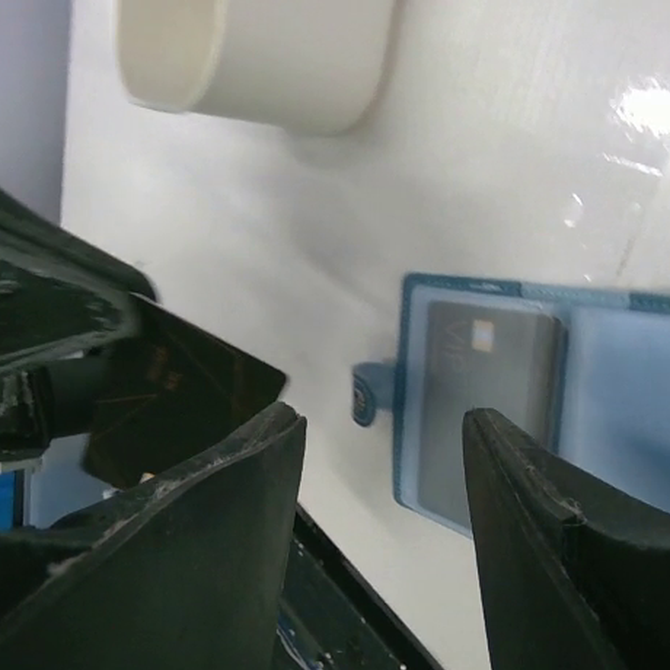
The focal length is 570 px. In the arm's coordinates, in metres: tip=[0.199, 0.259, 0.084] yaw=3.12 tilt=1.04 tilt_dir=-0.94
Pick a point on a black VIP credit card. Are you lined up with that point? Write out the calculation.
Black VIP credit card: at (493, 357)
Where the gripper would land if it went straight down: (533, 383)
Gap right in the image ~ -0.018 m
Gap up in the image ~ 0.008 m
Image right, in the arm's axes = (cos(yaw), sin(yaw)) = (cos(3.12), sin(3.12)) = (-1.000, 0.022)
Image up, in the arm's axes = (-sin(yaw), cos(yaw)) = (-0.022, -1.000)
Move = gap right * image right + gap up * image up = -0.018 * (-1.000, 0.022) + 0.008 * (-0.022, -1.000) = (0.018, -0.008) m
Goal = tip + move = (0.199, 0.259) + (0.018, -0.008) = (0.217, 0.251) m
Distance to move = sqrt(0.018**2 + (-0.008)**2) = 0.01970 m
Lined up (within 0.02 m)? 0.01970 < 0.02, so yes
